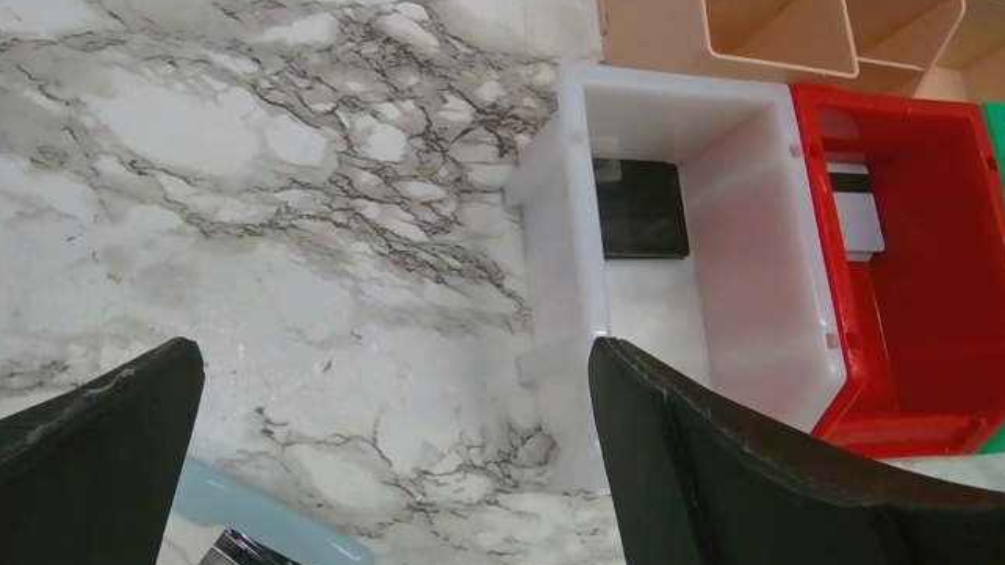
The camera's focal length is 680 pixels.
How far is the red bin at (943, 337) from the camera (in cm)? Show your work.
Physical size ≈ 18.1 cm
Opposite edges: (914, 100), (935, 454)
Size in the image = √((935 − 914)² + (454 − 100)²) = 355 px
Distance = focal length × physical size / size in the image = 680 × 18.1 / 355 = 34.7 cm
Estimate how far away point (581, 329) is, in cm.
26.7
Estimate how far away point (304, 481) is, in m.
0.298
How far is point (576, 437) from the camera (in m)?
0.279
